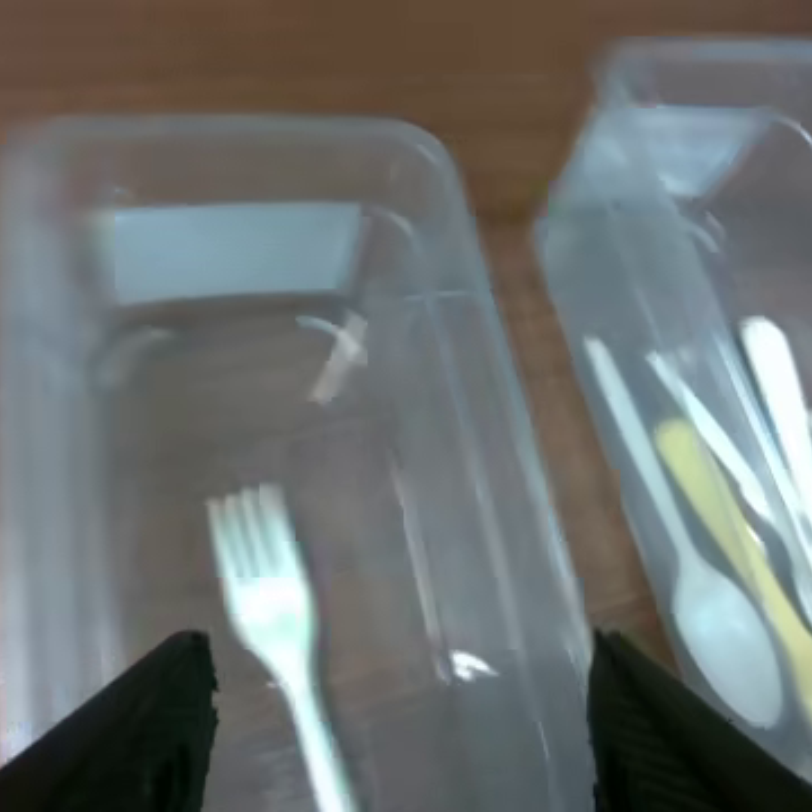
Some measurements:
Is the container at (251, 337) neither right of the centre nor in the exact middle of the photo?
A: yes
B: no
-> A
When the container at (251, 337) is dragged toward the photo's centre, which side of it leads, right or left?
A: left
B: right
-> B
